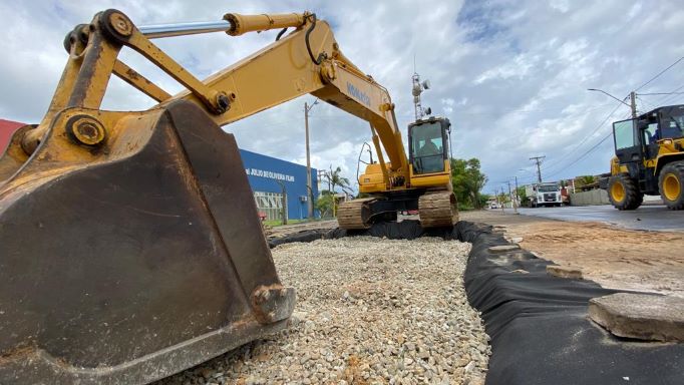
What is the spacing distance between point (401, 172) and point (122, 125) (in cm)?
769

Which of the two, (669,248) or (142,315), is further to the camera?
(669,248)

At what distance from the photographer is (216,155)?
76.1 inches

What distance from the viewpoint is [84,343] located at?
4.56ft

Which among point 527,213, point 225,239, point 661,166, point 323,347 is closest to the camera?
point 225,239

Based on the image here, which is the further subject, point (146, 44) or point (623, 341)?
point (146, 44)

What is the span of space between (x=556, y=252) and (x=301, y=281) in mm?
3438

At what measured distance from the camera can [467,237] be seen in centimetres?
732

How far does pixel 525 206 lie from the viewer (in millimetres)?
42406

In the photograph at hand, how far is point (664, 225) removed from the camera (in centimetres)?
774

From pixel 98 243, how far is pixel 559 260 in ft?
15.3

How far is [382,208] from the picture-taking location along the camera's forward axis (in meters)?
9.49

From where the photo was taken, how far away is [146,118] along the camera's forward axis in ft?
5.78

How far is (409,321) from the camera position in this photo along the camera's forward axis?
2.57 meters

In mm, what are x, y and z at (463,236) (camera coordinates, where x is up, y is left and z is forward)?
(-859, -2399, 7672)

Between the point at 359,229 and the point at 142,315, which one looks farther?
the point at 359,229

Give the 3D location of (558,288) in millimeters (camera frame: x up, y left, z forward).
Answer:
(-649, -1465, 2641)

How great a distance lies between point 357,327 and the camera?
249 cm

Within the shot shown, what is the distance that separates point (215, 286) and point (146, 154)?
0.65 meters

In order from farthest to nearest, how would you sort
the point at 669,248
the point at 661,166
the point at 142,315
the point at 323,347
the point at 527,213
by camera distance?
the point at 527,213
the point at 661,166
the point at 669,248
the point at 323,347
the point at 142,315

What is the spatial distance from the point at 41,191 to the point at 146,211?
0.36 meters

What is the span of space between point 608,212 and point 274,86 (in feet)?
48.4

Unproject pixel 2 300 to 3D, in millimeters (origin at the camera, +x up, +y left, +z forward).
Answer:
(-344, 1082, 1242)
